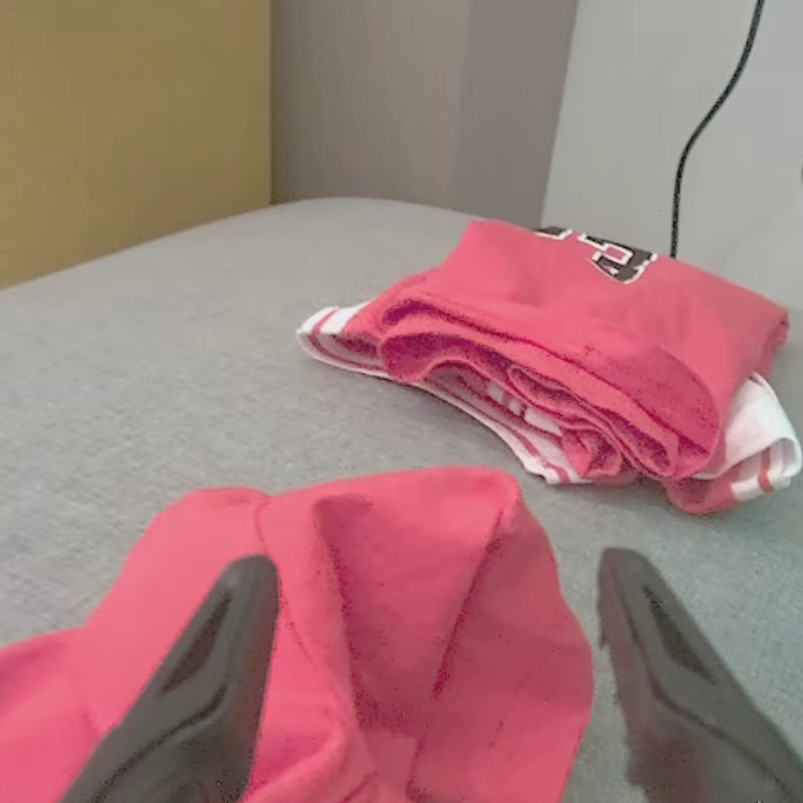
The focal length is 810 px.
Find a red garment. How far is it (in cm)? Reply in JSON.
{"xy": [590, 344], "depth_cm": 28.5}
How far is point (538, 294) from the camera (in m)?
0.337
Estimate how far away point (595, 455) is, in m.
0.284
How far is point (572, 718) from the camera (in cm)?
17.6
